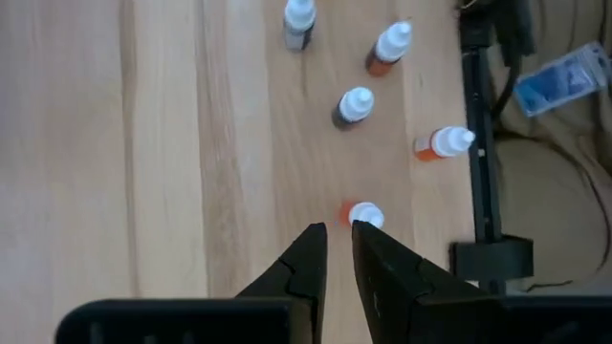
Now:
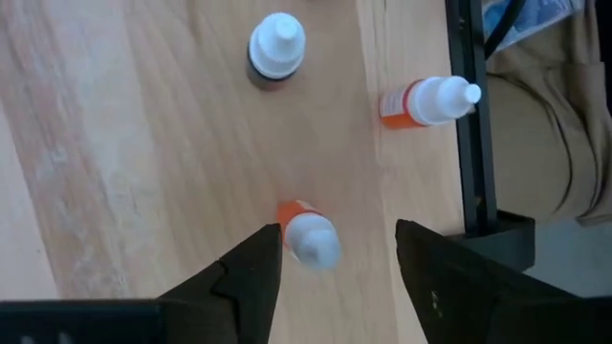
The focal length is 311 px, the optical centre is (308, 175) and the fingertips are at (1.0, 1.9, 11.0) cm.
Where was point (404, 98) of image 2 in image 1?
[430, 140]
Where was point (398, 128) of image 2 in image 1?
[426, 160]
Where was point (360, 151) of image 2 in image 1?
[400, 174]
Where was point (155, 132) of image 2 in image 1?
[275, 155]
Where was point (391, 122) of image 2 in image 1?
[422, 156]
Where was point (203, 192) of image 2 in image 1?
[299, 198]
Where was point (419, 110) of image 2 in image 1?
[438, 146]
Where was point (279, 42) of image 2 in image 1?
[360, 102]
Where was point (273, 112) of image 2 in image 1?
[347, 145]
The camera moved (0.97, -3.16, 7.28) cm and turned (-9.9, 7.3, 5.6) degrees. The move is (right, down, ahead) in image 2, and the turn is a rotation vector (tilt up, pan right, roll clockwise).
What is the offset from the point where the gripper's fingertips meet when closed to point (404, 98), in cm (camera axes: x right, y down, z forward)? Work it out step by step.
In image 1: (430, 140)
Lens distortion: small
Corrected for the turn = (430, 140) rotated by (9.9, -7.3, -5.6) degrees = (383, 77)
Parallax in x = 383 - 404 = -21 px
Pixels from centre = 383 - 308 = 75 px
Depth = (focal length * move right - pixels from centre * move ahead) / parallax = (311 * 0.97 - 75 * 7.28) / (-21) = (301.67 - 546) / (-21) = -244.33 / (-21) = 11.6 cm
Right of the camera = (x - centre x) * depth / focal length = (404 - 308) * 11.6 / 311 = 3.6 cm
Down from the camera = (y - centre y) * depth / focal length = (98 - 175) * 11.6 / 311 = -2.9 cm
From the fingertips = (right, down, depth) - fingertips = (3.6, -2.9, 11.6) - (1.0, 1.9, 11.0) = (2.6, -4.8, 0.6) cm
Would closing now pinch that exact spot? no
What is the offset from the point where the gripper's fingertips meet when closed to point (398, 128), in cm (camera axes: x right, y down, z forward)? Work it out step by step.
In image 1: (426, 160)
Lens distortion: small
Corrected for the turn = (426, 160) rotated by (9.9, -7.3, -5.6) degrees = (380, 97)
Parallax in y = 97 - 128 = -31 px
Pixels from centre = 97 - 175 = -78 px
Depth = (focal length * move down - pixels from centre * move ahead) / parallax = (311 * (-3.16) - (-78) * 7.28) / (-31) = (-982.76 - (-567.84)) / (-31) = -414.92 / (-31) = 13.4 cm
Right of the camera = (x - centre x) * depth / focal length = (398 - 308) * 13.4 / 311 = 3.9 cm
Down from the camera = (y - centre y) * depth / focal length = (128 - 175) * 13.4 / 311 = -2.0 cm
From the fingertips = (right, down, depth) - fingertips = (3.9, -2.0, 13.4) - (1.0, 1.9, 11.0) = (2.9, -3.9, 2.4) cm
Would closing now pinch that exact spot? no
